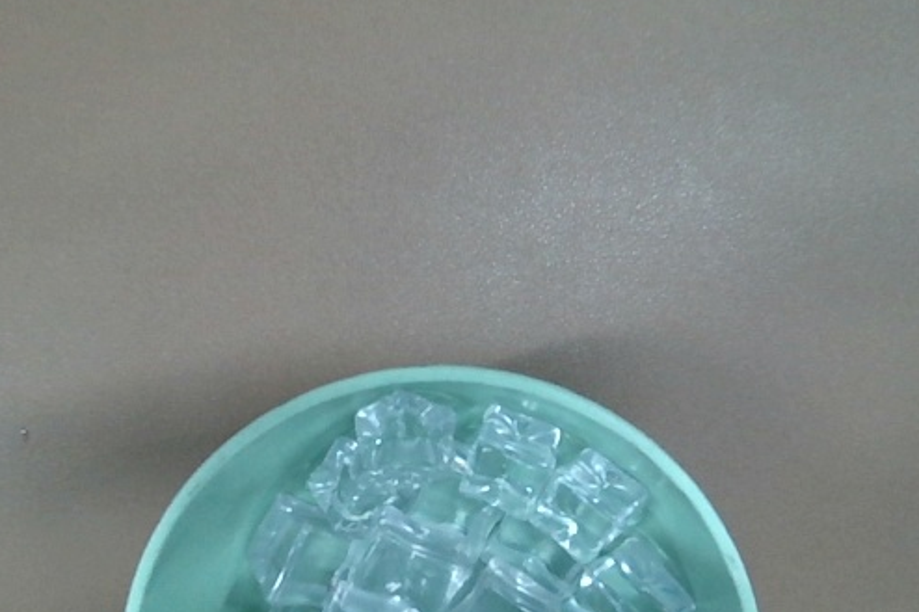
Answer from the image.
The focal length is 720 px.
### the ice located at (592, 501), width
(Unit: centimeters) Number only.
2.0

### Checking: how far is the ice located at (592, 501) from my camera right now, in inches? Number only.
6.6

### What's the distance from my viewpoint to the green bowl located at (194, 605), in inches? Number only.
6.5

